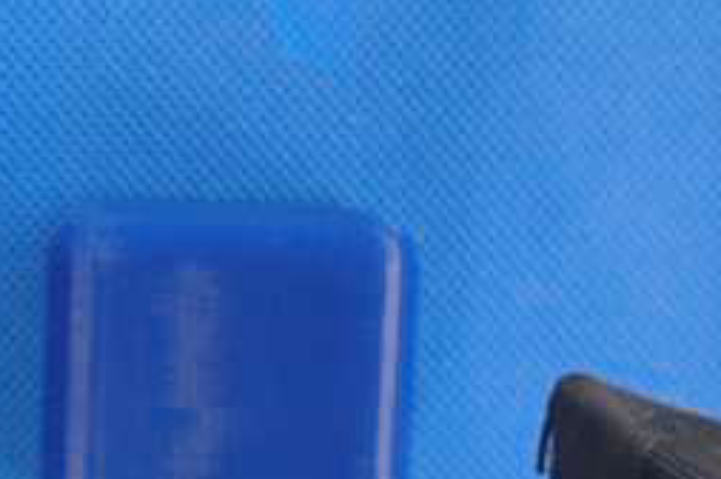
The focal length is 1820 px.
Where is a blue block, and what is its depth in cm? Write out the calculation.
Location: (229, 409)
Edges: (46, 398), (399, 409)
Span in the image = √((399 − 46)² + (409 − 398)²) = 353 px
Physical span ≈ 3.5 cm
Depth = focal length × physical span / span in the image = 1820 × 3.5 / 353 = 18.0 cm
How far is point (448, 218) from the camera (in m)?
0.217
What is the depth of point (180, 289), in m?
0.175
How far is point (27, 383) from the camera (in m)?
0.218
